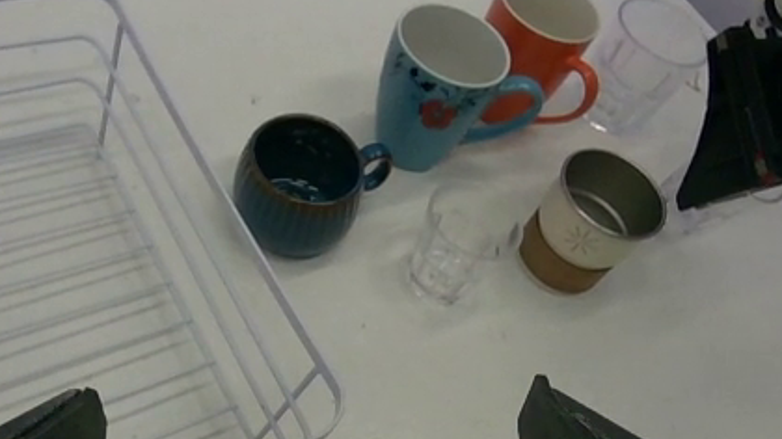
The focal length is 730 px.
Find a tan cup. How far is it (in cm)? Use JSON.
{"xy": [563, 257], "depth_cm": 50.0}
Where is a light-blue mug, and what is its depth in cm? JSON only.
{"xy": [451, 36], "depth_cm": 51.3}
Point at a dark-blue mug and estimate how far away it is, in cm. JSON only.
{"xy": [302, 179], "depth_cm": 50.1}
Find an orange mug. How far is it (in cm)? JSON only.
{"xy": [542, 15], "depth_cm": 56.3}
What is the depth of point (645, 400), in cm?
50.9
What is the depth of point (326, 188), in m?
0.502
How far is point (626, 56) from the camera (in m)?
0.583
